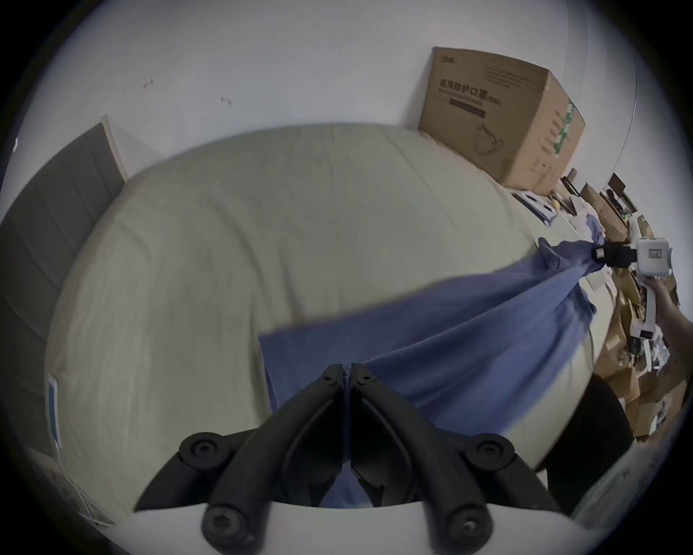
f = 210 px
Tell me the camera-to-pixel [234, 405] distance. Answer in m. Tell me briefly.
The distance between the lens and pixel [234, 405] is 0.152 m.
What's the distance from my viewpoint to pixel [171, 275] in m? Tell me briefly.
From where the picture was taken, pixel [171, 275] is about 0.227 m away.
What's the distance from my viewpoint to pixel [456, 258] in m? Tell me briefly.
Pixel [456, 258] lies at roughly 0.286 m from the camera.
